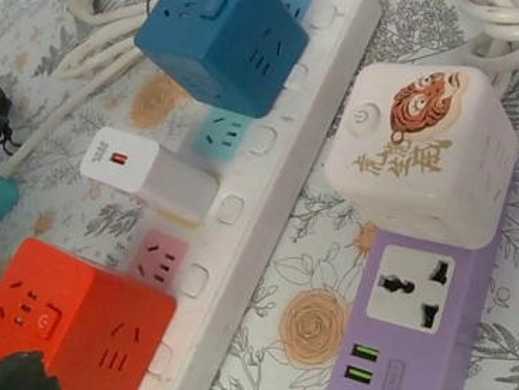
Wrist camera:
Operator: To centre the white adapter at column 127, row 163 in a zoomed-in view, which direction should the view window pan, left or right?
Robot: Left
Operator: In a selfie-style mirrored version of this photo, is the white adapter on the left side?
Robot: No
